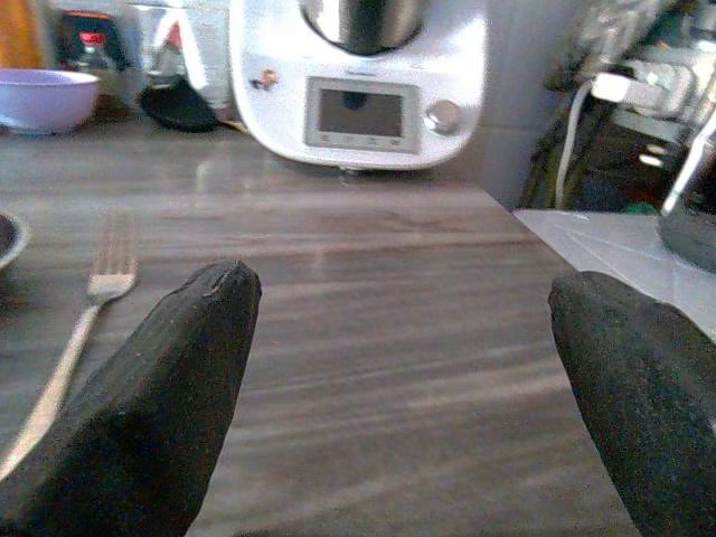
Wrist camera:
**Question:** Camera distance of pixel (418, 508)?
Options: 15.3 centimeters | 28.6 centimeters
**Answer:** 15.3 centimeters

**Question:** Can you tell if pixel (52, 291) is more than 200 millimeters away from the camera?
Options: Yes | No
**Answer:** Yes

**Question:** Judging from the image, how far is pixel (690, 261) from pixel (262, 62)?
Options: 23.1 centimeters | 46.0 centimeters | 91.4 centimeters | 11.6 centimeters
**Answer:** 46.0 centimeters

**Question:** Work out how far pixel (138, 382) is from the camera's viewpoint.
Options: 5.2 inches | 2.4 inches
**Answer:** 2.4 inches

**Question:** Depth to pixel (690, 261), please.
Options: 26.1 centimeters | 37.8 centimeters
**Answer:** 37.8 centimeters

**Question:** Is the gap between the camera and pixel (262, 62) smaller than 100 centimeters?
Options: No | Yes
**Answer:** Yes

